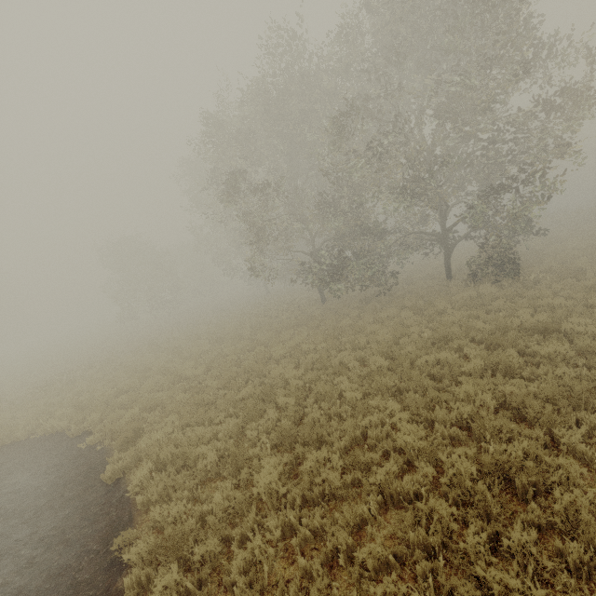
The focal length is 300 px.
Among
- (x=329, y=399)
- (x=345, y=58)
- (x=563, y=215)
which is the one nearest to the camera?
(x=329, y=399)

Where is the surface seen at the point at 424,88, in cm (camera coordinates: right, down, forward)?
(679, -1131, 1605)

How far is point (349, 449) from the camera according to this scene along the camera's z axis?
6.66 metres

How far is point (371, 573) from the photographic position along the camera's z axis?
3.94m

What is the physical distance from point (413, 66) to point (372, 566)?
66.6 ft

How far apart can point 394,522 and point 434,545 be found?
0.81 m

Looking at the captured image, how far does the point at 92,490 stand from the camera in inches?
300

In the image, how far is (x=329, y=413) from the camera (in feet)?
26.2

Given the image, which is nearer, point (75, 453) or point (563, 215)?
point (75, 453)

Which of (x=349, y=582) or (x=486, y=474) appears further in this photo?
(x=486, y=474)

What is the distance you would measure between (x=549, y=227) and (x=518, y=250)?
12983 millimetres

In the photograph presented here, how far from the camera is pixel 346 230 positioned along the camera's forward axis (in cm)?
1912

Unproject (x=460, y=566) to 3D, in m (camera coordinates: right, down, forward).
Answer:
(2.11, 3.50, 3.88)

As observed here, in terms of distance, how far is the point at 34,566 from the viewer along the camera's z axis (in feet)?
18.8

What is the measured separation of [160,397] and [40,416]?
21.5ft

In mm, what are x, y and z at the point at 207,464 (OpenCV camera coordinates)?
(-2057, 3765, 6750)

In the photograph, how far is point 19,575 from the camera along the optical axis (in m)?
5.61

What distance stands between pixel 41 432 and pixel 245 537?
12.2m

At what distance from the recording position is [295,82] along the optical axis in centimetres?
1784

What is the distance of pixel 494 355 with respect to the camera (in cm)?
814

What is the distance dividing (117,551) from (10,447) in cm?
1017

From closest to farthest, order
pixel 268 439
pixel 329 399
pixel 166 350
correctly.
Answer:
pixel 268 439, pixel 329 399, pixel 166 350

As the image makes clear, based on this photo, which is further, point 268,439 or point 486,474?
point 268,439
